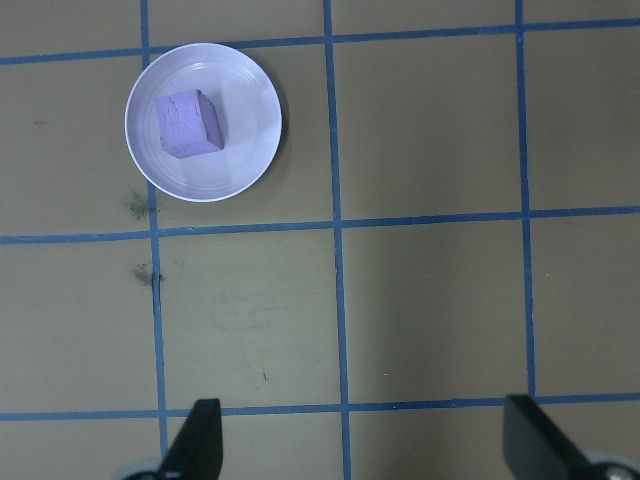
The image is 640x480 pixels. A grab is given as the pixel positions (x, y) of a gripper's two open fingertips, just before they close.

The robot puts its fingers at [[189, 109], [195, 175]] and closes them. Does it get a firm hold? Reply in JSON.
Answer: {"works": false, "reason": "finger_hits_object"}

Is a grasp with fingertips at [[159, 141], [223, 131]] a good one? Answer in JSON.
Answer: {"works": true}

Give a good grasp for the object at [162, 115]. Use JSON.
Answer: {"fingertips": [[157, 129], [221, 117]]}

